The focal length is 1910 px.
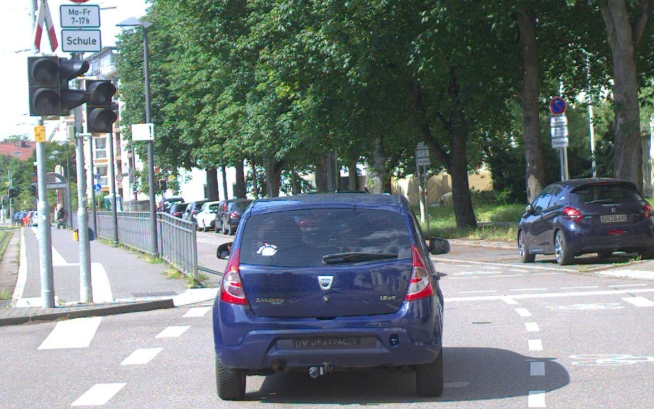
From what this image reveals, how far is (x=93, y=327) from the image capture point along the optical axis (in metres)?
21.7

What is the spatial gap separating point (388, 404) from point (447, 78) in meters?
35.8

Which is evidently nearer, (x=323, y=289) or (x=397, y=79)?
(x=323, y=289)

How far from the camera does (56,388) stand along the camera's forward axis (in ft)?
50.3

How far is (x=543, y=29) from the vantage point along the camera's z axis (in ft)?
159

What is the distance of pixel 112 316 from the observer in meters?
23.4

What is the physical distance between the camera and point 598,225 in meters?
32.0

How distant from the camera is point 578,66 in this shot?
5346 cm

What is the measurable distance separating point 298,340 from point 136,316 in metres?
9.95

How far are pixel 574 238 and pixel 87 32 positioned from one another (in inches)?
398

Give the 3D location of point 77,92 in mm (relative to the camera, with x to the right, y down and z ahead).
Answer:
(-3103, -1377, 23709)

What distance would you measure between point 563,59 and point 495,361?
36.0m

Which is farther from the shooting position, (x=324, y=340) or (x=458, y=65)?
(x=458, y=65)

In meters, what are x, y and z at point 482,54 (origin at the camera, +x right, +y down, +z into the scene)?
(4.11, -3.94, 50.40)

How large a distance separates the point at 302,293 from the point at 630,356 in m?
4.36

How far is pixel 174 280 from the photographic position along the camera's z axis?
30.4m

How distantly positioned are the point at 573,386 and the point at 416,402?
1.52 meters

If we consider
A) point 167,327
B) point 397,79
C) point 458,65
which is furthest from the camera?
point 397,79

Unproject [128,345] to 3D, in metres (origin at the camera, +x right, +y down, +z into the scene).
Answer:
(-1.99, 1.40, 19.18)

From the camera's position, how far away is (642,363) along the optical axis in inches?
641

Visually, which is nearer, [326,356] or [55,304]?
[326,356]

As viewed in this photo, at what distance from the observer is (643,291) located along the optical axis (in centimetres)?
2454

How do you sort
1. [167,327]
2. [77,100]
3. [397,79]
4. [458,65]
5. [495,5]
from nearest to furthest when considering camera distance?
[167,327], [77,100], [495,5], [458,65], [397,79]
